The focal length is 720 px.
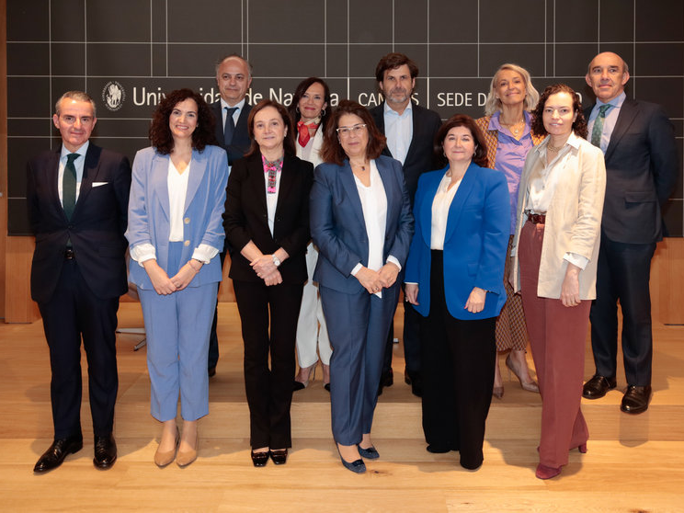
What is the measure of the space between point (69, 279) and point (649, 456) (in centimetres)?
295

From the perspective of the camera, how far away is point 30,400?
3.97 meters

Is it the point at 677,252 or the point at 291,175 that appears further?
the point at 677,252

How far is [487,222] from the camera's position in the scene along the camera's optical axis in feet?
10.6

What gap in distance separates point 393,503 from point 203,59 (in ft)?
13.0

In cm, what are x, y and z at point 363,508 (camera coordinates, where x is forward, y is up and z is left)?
(305, -107, -9)

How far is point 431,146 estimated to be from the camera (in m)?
3.81

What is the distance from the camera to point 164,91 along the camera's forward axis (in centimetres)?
577

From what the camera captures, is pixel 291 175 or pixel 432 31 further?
pixel 432 31

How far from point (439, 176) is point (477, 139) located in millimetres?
245

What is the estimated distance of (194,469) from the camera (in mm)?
3453

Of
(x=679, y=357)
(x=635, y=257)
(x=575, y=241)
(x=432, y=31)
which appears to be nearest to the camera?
(x=575, y=241)

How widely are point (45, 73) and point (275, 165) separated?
10.9 feet

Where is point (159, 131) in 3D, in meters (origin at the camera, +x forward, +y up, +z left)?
(3.36, 0.58, 0.85)

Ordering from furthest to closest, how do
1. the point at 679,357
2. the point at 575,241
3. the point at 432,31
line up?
the point at 432,31
the point at 679,357
the point at 575,241

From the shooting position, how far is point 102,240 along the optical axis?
133 inches

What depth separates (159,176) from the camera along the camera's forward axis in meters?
3.34

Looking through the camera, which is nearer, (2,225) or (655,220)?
(655,220)

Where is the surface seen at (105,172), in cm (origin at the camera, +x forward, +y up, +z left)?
(339, 39, 111)

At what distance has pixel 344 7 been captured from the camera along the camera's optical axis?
5727mm

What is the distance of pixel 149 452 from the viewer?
3.64m

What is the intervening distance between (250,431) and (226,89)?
1.90m

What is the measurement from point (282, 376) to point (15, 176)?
361 centimetres
